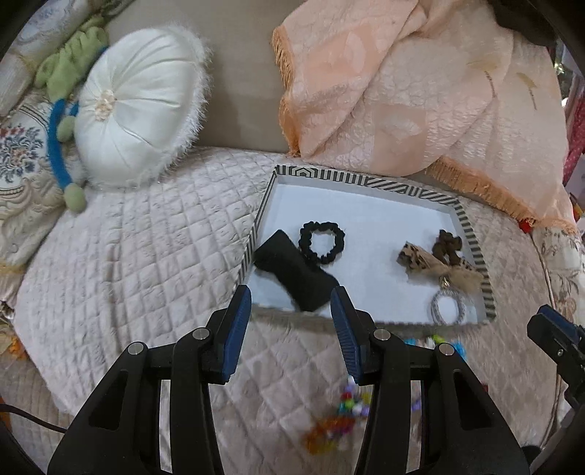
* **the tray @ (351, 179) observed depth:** 34 centimetres.
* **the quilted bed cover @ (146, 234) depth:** 30 centimetres.
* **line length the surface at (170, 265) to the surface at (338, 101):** 36 centimetres.
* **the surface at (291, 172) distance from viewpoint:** 35 centimetres.
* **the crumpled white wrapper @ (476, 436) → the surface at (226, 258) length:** Not found.
